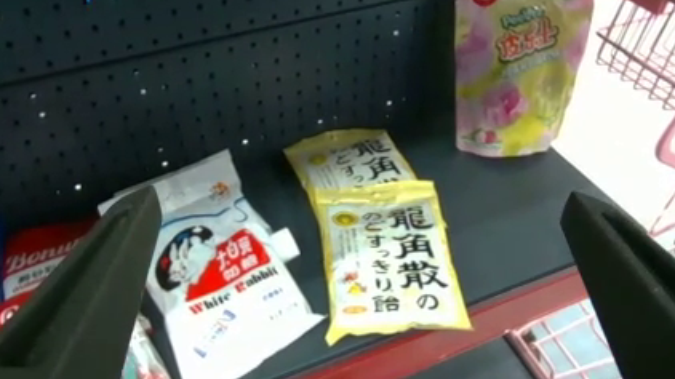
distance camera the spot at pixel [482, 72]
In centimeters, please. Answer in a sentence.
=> Looking through the camera, the spot at pixel [482, 72] is about 62.0 cm away.
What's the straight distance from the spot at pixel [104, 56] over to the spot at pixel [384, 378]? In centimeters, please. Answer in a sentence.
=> The direct distance between the spot at pixel [104, 56] and the spot at pixel [384, 378] works out to 40.5 cm.
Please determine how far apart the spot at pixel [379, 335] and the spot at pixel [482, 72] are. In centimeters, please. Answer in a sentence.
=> The real-world distance between the spot at pixel [379, 335] and the spot at pixel [482, 72] is approximately 33.0 cm.
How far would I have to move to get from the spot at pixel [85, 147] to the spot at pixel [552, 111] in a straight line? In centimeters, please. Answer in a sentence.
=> The estimated distance from the spot at pixel [552, 111] to the spot at pixel [85, 147] is 53.4 cm.
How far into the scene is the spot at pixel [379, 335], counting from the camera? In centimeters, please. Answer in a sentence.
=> In this image, the depth of the spot at pixel [379, 335] is roughly 47.1 cm.
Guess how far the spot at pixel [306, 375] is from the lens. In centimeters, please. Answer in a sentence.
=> The photo places the spot at pixel [306, 375] at a depth of 45.2 cm.
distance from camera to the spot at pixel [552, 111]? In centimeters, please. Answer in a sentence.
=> The distance between the lens and the spot at pixel [552, 111] is 64.5 cm.
